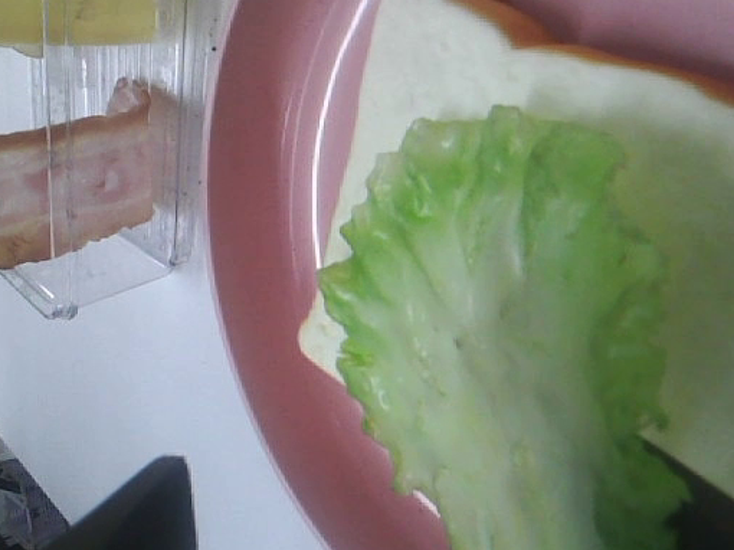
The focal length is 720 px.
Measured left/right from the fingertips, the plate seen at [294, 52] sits 2.1 cm left.
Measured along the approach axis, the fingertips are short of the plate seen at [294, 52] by 10.3 cm.
